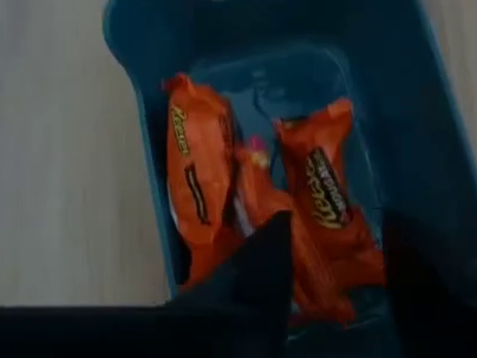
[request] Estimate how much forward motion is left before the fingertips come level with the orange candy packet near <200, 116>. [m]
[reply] 0.034 meters.
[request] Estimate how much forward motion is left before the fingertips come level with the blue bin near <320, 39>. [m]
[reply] 0.094 meters.
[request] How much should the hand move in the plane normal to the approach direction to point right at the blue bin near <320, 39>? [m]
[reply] Right: 0.003 meters and up: 0.045 meters.
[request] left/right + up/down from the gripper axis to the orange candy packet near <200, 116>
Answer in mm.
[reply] Left: 42 millimeters and up: 23 millimeters.
